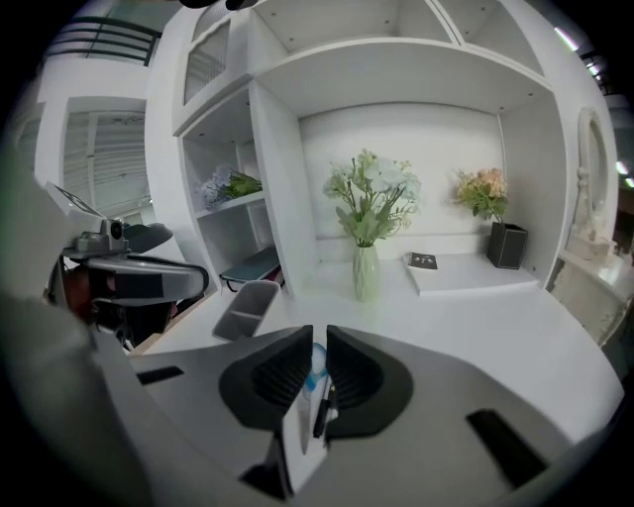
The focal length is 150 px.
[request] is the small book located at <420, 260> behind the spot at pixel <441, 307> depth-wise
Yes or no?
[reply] Yes
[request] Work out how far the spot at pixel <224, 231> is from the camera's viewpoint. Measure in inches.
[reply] 18 in
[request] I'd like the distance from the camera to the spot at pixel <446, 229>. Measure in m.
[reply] 0.41 m
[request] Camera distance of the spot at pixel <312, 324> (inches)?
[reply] 11 in
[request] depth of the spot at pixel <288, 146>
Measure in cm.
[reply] 34 cm
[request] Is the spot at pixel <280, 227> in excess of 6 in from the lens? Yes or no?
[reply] Yes
